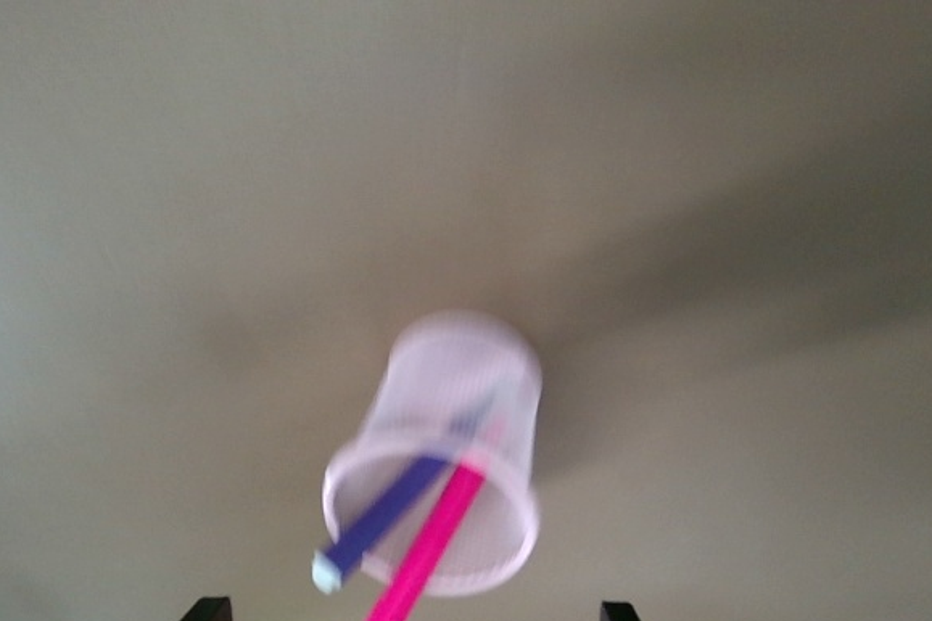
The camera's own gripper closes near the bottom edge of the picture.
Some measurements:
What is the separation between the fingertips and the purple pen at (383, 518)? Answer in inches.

Approx. 4.5 in.

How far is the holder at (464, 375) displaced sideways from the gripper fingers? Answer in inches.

0.5 in to the right.

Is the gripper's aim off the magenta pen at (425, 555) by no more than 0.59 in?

No.

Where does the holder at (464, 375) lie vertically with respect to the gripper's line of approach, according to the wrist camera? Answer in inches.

2.0 in up.

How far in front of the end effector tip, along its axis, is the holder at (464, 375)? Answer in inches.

Approx. 5.5 in.

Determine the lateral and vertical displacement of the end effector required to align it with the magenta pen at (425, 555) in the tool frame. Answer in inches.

0.2 in to the left; 1.1 in down.

